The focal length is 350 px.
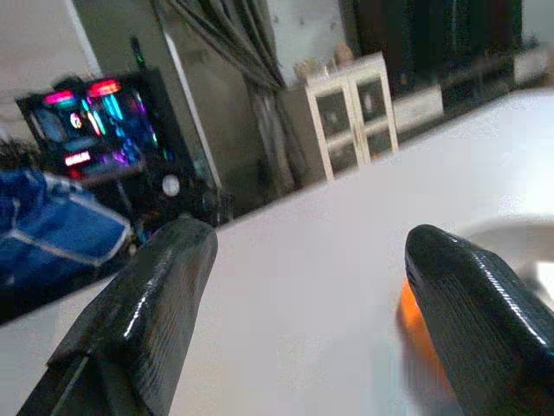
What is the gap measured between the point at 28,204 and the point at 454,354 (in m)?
0.784

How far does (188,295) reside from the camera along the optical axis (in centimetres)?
8.2

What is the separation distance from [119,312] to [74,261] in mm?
717

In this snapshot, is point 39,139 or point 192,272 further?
point 39,139

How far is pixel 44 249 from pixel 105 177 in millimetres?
292

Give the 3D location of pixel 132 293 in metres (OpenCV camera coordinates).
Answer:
(-0.028, 0.016, 0.064)

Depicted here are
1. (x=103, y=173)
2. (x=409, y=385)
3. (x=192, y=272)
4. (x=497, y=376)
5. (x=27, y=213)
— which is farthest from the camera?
(x=103, y=173)

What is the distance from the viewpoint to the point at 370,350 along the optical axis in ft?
0.963

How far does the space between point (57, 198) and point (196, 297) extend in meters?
0.738

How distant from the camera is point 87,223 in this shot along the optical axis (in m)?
0.697

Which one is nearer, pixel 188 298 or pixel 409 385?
pixel 188 298

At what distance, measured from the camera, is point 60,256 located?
2.149 feet

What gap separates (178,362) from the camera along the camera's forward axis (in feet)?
0.254

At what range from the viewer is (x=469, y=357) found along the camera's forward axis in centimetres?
7.1

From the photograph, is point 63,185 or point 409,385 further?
point 63,185

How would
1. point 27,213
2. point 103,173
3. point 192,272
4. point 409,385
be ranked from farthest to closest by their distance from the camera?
point 103,173 > point 27,213 > point 409,385 > point 192,272

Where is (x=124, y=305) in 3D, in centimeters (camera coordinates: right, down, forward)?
(-2.8, 1.7, 6.2)

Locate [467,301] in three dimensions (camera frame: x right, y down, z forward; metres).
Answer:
(0.036, 0.019, 0.070)

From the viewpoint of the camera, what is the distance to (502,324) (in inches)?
2.37

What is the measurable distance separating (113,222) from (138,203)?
0.211 meters

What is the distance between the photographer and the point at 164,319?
68 millimetres

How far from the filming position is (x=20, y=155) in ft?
3.336
